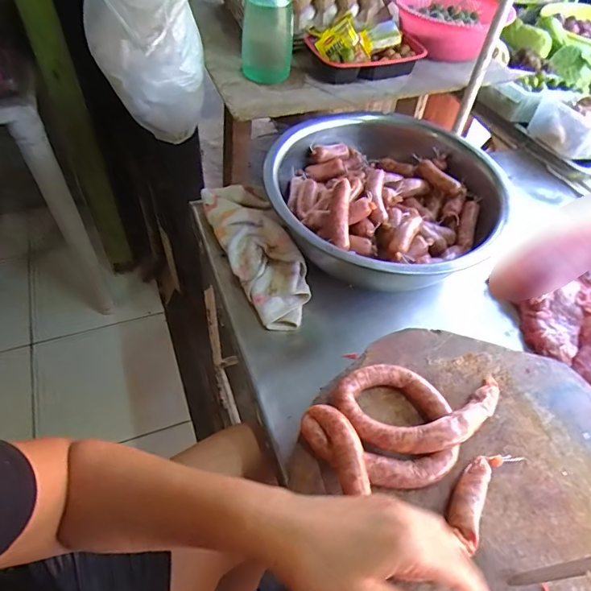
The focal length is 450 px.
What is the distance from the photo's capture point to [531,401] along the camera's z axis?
1.655 feet

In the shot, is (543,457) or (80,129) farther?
(80,129)

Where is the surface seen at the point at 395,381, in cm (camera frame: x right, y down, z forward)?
(10.8, 9.2, 48.9)

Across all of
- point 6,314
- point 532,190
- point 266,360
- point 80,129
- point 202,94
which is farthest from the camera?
point 6,314

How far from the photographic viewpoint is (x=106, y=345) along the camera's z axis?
54.71 inches

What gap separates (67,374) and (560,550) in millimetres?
1355

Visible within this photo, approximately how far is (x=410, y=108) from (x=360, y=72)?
0.159 metres

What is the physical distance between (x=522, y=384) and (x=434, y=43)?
69.3 centimetres

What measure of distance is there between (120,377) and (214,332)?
1.805 ft

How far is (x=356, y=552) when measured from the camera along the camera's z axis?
0.280m

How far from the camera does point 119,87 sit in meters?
0.780

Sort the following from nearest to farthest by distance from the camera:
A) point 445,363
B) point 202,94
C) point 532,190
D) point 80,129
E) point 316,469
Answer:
point 316,469
point 445,363
point 202,94
point 532,190
point 80,129

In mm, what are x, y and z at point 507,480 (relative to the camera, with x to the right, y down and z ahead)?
(210, 183, 449)

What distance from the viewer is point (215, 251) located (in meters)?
0.735

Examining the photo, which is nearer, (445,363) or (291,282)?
(445,363)

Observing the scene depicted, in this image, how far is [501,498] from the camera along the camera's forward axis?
43.8 cm

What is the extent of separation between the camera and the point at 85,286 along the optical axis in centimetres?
141.5

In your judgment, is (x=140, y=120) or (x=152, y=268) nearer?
(x=140, y=120)

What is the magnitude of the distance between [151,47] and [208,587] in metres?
0.751

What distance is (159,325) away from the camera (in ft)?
4.604

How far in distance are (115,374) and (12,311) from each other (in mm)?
362

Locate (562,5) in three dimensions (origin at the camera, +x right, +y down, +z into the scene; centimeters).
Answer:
(77.7, -84.5, 132.1)

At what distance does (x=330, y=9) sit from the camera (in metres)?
0.880
